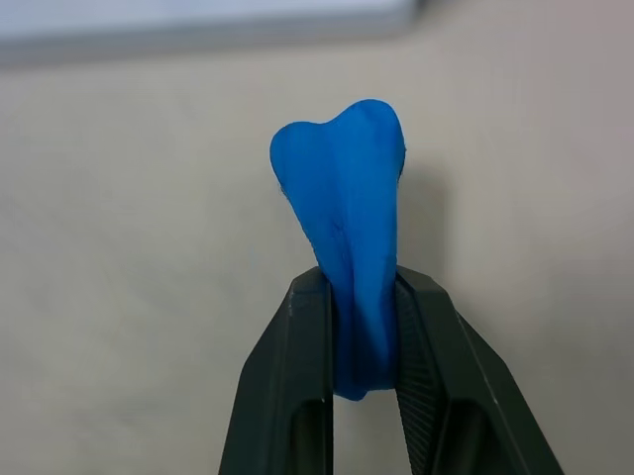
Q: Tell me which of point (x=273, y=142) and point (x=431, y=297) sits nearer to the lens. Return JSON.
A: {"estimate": "point (x=431, y=297)"}
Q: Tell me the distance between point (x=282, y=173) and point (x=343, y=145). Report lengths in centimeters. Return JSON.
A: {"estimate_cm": 1.6}
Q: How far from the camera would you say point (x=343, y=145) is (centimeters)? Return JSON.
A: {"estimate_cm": 9.5}
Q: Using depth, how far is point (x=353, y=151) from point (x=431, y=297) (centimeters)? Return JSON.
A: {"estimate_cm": 4.0}
